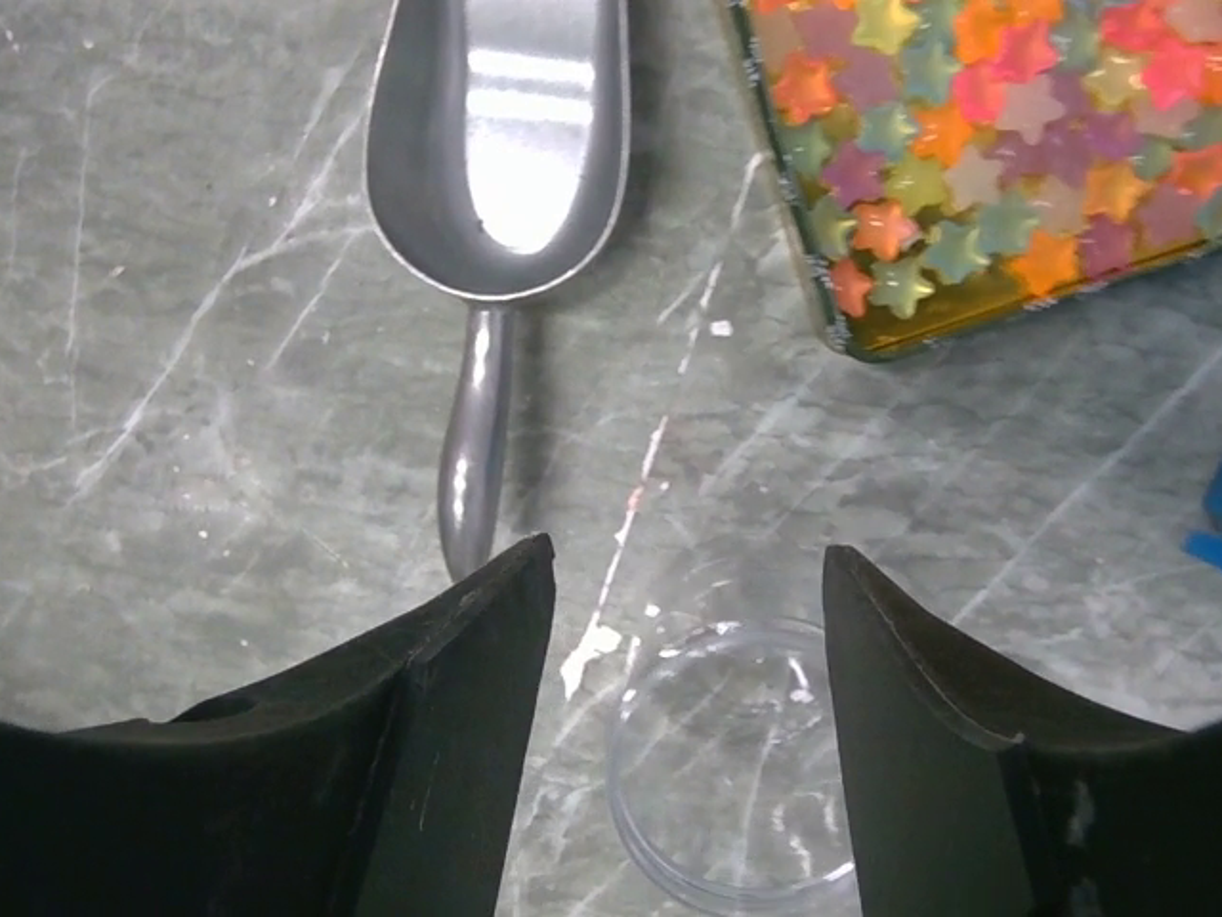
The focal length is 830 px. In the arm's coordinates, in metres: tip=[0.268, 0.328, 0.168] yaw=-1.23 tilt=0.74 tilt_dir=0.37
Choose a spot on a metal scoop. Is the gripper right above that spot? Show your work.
Metal scoop: at (495, 167)
Spot straight below the gripper: (715, 449)
Offset right in the image ≈ -0.076 m
Offset up in the image ≈ 0.099 m
Image right, in the arm's axes = (cos(yaw), sin(yaw)) = (cos(-1.23), sin(-1.23)) = (0.334, -0.942)
Image up, in the arm's axes = (-sin(yaw), cos(yaw)) = (0.942, 0.334)
Move = offset right × image right + offset up × image up = -0.076 × (0.334, -0.942) + 0.099 × (0.942, 0.334) = (0.068, 0.105) m
Goal = tip + move = (0.268, 0.328) + (0.068, 0.105) = (0.336, 0.433) m
Length of the move = √(0.068² + 0.105²) = 0.125 m
Lined up (within 0.02 m)? 0.125 ≥ 0.02, so no
